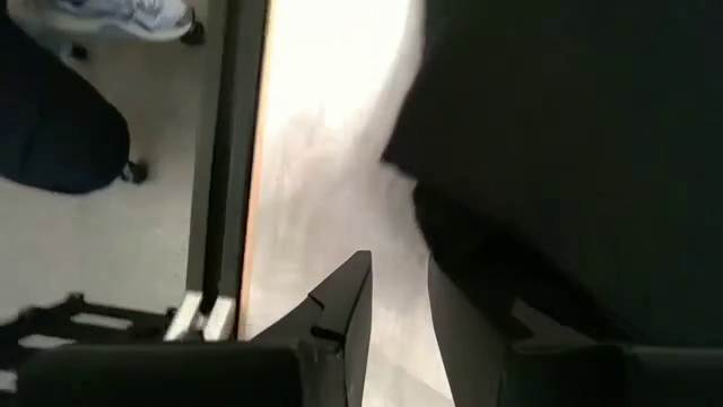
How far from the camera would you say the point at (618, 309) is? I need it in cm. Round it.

10 cm or so.

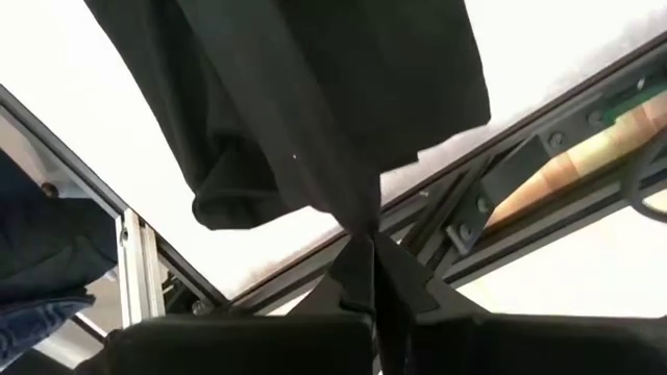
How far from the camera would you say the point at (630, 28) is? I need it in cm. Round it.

18 cm or so.

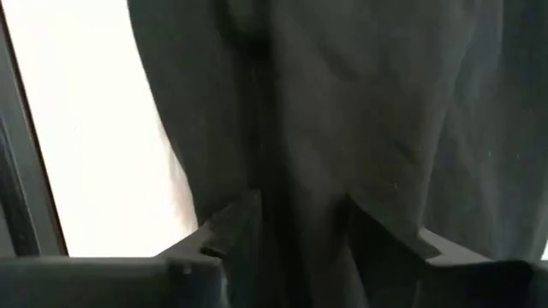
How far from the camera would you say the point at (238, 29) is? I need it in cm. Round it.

10 cm or so.

